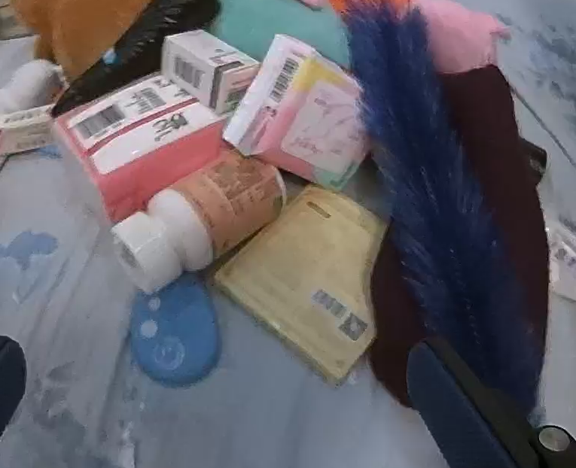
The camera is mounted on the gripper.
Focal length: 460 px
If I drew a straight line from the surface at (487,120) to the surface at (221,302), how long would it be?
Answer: The straight-line distance between the surface at (487,120) and the surface at (221,302) is 0.196 meters.
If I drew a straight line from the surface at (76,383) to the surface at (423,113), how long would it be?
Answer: The straight-line distance between the surface at (76,383) and the surface at (423,113) is 0.262 meters.
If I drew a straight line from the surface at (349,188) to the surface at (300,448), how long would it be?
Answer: The straight-line distance between the surface at (349,188) and the surface at (300,448) is 0.174 meters.
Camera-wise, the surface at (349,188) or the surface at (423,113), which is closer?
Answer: Between the surface at (423,113) and the surface at (349,188), the nearer to the camera turns out to be the surface at (423,113).
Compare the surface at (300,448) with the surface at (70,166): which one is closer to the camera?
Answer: Comparing the surface at (300,448) with the surface at (70,166), the nearer to the camera is the surface at (300,448).
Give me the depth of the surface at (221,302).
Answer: The image puts the surface at (221,302) at a depth of 0.283 meters.
